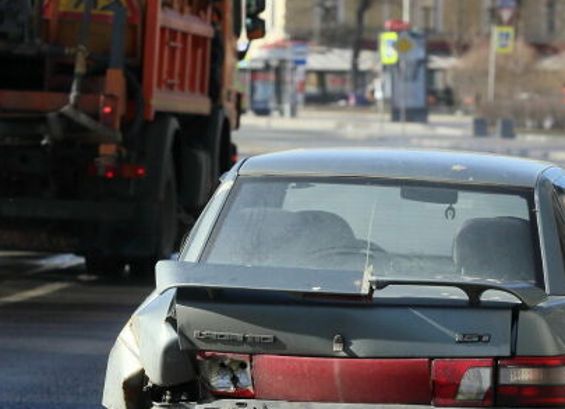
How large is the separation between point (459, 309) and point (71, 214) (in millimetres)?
12445

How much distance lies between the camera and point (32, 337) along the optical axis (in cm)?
1554

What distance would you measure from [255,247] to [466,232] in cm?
70

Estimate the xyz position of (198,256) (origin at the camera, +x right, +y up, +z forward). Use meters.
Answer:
(-0.28, -0.17, 7.91)

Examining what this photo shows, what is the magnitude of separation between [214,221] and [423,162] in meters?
0.76

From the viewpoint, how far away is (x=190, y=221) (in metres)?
21.4

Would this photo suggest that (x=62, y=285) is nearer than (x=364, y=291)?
No

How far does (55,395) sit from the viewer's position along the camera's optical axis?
1249cm

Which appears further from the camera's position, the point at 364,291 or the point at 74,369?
the point at 74,369

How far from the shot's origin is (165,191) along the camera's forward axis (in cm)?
2028

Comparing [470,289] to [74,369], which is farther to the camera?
[74,369]

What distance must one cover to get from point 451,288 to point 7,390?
575cm

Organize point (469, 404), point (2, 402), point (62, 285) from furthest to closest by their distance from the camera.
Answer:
point (62, 285) > point (2, 402) > point (469, 404)

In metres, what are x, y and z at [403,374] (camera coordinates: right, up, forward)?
(0.37, -0.51, 7.16)

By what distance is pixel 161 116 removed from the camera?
67.1 feet

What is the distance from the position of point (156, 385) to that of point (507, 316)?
44.2 inches

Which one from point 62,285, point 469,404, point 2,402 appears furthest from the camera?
point 62,285

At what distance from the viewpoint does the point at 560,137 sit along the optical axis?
6850 centimetres

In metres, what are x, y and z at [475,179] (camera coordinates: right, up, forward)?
(0.65, 0.08, 8.03)

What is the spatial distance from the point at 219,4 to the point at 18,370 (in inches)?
381

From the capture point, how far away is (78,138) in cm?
1926

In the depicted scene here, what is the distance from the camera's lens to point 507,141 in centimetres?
6245

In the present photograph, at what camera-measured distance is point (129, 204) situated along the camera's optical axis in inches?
774
